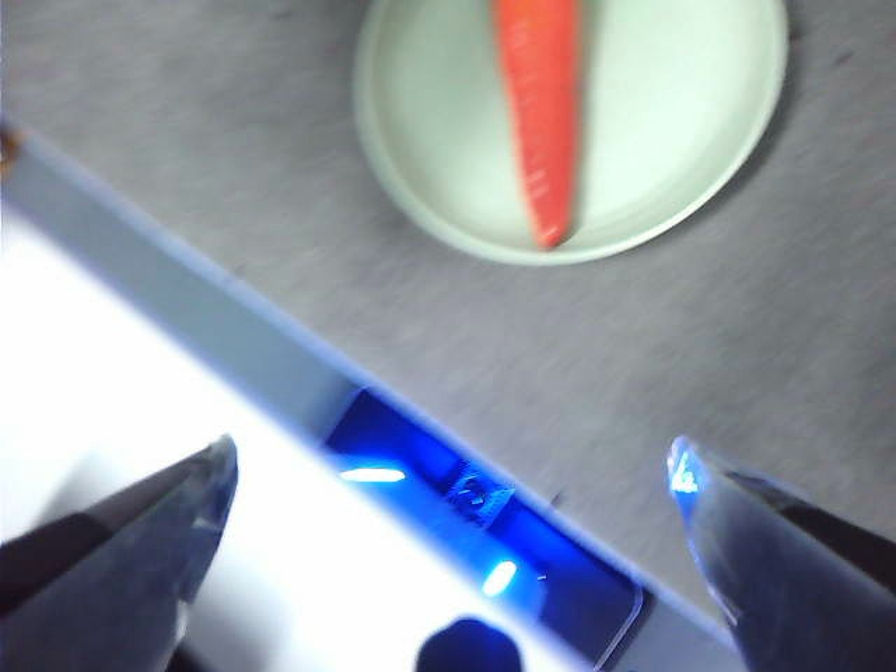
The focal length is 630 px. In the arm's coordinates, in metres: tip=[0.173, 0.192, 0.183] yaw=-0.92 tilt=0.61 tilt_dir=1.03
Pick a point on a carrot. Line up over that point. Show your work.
Carrot: at (536, 28)
Going straight down, the gripper lands at: (549, 458)
Offset right in the picture ≈ 0.003 m
Offset up in the picture ≈ 0.195 m
Picture right, in the arm's axes = (cos(yaw), sin(yaw)) = (cos(-0.92), sin(-0.92)) = (0.606, -0.796)
Picture up, in the arm's axes = (-sin(yaw), cos(yaw)) = (0.796, 0.606)
Move = offset right × picture right + offset up × picture up = 0.003 × (0.606, -0.796) + 0.195 × (0.796, 0.606) = (0.157, 0.116) m
Target = tip + move = (0.173, 0.192) + (0.157, 0.116) = (0.330, 0.308) m
Length of the move = √(0.157² + 0.116²) = 0.195 m
Lined up to begin with (within 0.02 m)? 0.195 ≥ 0.02, so no
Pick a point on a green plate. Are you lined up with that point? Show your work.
Green plate: at (682, 73)
Going straight down, the gripper lands at: (549, 458)
Offset right in the picture ≈ 0.069 m
Offset up in the picture ≈ 0.183 m
Picture right, in the arm's axes = (cos(yaw), sin(yaw)) = (cos(-0.92), sin(-0.92)) = (0.606, -0.796)
Picture up, in the arm's axes = (-sin(yaw), cos(yaw)) = (0.796, 0.606)
Move = offset right × picture right + offset up × picture up = 0.069 × (0.606, -0.796) + 0.183 × (0.796, 0.606) = (0.187, 0.056) m
Target = tip + move = (0.173, 0.192) + (0.187, 0.056) = (0.360, 0.248) m
Length of the move = √(0.187² + 0.056²) = 0.195 m
Lined up (within 0.02 m)? 0.195 ≥ 0.02, so no
